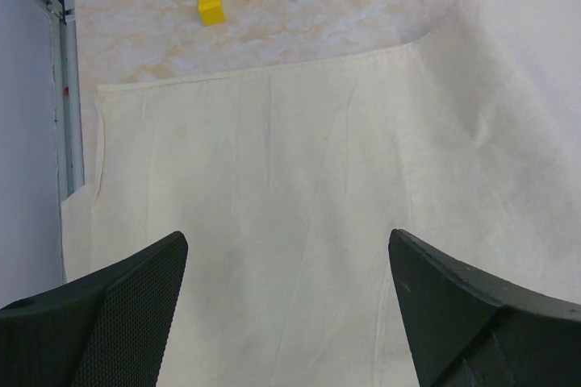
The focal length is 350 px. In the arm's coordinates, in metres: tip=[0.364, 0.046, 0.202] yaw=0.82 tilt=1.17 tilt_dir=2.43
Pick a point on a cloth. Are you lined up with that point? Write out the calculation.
Cloth: at (282, 160)
Spot straight below the gripper: (305, 271)
Gap right in the image ≈ -0.022 m
Gap up in the image ≈ 0.108 m
Image right, in the arm's axes = (cos(yaw), sin(yaw)) = (cos(0.82), sin(0.82)) = (0.682, 0.731)
Image up, in the arm's axes = (-sin(yaw), cos(yaw)) = (-0.731, 0.682)
Move = gap right × image right + gap up × image up = -0.022 × (0.682, 0.731) + 0.108 × (-0.731, 0.682) = (-0.094, 0.058) m
Target = tip + move = (0.364, 0.046) + (-0.094, 0.058) = (0.270, 0.104) m
Distance to move = √((-0.094)² + 0.058²) = 0.110 m
Lined up (within 0.02 m)? 0.110 ≥ 0.02, so no
